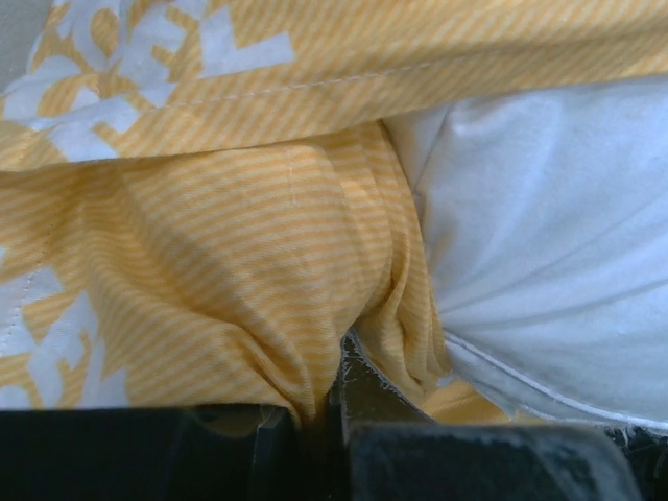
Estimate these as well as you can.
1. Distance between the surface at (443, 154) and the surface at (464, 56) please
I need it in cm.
approx 2.2 cm
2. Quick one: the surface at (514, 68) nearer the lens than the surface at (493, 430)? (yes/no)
no
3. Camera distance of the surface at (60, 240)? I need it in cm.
Approximately 10.1 cm.
